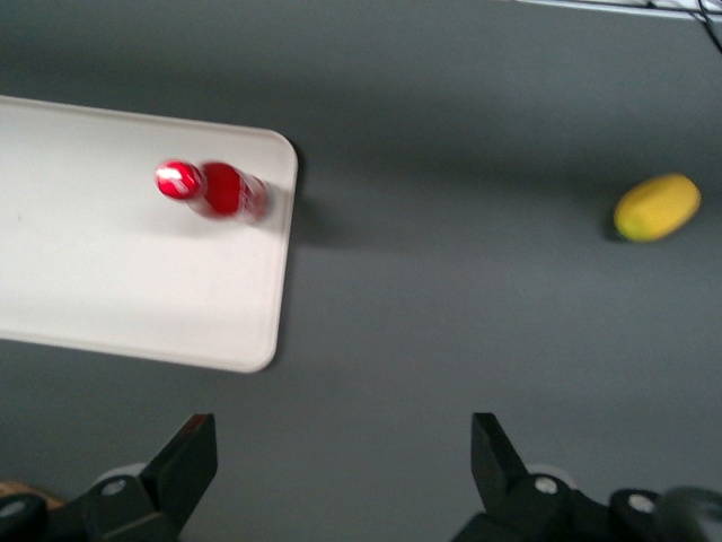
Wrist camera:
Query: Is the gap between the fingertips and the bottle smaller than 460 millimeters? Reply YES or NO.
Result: YES
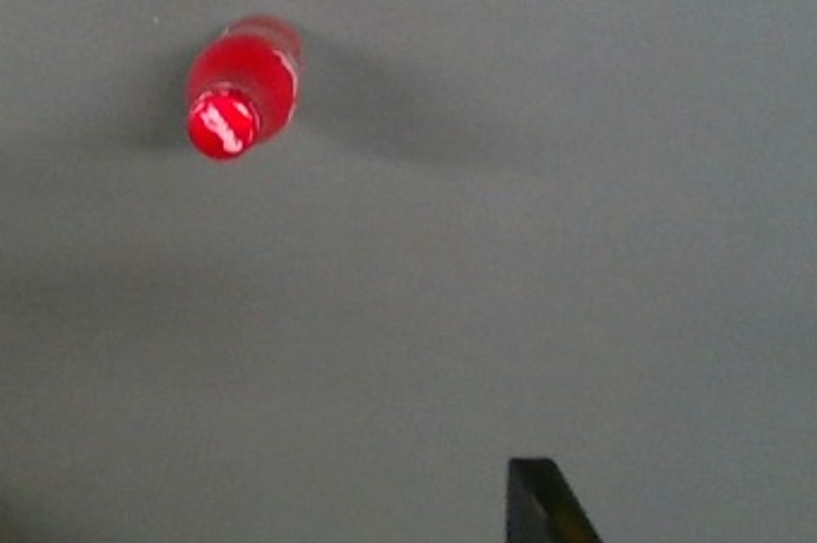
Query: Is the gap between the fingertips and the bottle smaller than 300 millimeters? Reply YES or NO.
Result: YES
